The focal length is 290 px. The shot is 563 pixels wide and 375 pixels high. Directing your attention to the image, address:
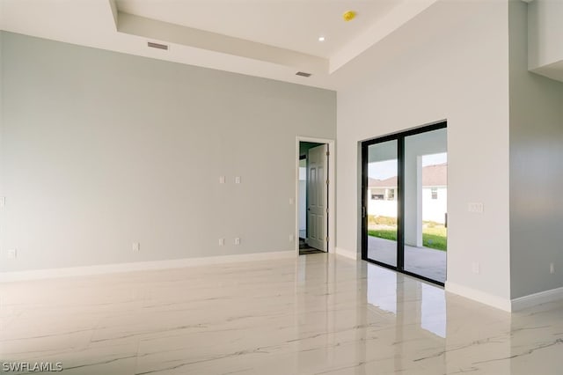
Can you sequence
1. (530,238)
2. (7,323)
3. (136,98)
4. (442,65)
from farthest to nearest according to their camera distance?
(136,98)
(442,65)
(530,238)
(7,323)

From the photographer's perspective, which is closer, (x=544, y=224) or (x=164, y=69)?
(x=544, y=224)

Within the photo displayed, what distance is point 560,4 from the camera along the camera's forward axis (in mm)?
3146

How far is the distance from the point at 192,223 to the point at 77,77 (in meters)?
2.85

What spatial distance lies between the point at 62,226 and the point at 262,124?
3663 mm

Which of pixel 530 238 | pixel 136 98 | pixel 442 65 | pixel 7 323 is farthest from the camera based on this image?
pixel 136 98

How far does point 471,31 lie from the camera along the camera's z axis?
3.65 metres

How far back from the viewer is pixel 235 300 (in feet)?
11.6

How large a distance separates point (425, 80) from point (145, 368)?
477cm

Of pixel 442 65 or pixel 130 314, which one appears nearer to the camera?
pixel 130 314

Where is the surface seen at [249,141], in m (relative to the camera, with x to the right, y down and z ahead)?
(-0.61, -0.88, 5.54)

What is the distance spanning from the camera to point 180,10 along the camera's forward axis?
12.6ft

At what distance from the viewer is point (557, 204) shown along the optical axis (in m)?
3.67

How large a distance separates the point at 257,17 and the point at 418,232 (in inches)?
162

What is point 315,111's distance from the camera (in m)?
6.11

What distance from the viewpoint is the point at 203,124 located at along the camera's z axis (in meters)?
5.20

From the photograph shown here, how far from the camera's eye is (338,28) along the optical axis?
167 inches

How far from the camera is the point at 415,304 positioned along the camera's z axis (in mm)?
3445

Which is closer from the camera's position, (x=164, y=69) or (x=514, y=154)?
(x=514, y=154)

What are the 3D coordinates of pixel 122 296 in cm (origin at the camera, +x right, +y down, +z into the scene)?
(-198, 136, 363)

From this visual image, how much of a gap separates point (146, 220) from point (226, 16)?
3.37 metres

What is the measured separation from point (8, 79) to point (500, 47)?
643 centimetres

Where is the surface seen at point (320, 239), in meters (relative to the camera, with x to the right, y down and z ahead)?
(0.88, 1.18, 6.54)
